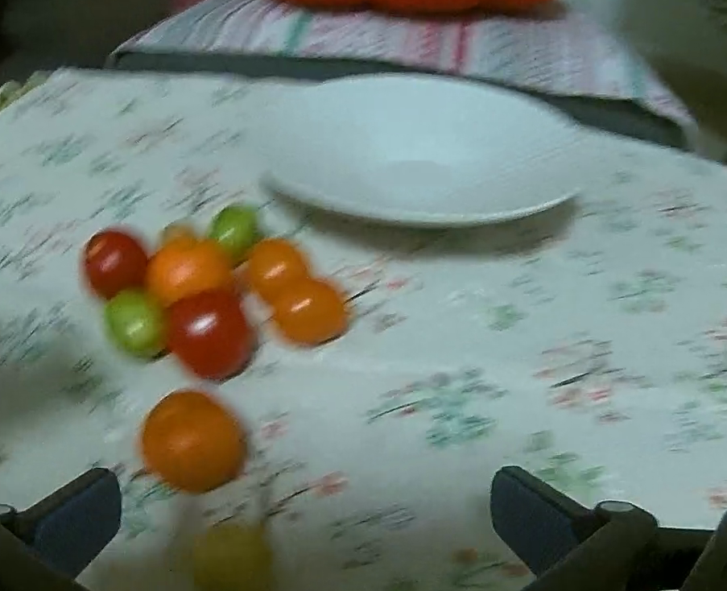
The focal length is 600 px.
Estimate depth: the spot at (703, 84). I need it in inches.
around 65.7 inches
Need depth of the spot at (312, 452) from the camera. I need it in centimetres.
around 23.7 centimetres
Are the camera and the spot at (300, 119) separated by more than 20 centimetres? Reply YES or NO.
YES
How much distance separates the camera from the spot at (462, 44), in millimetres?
around 527 millimetres
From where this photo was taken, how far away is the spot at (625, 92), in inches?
around 18.8 inches
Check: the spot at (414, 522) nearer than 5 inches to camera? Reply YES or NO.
NO
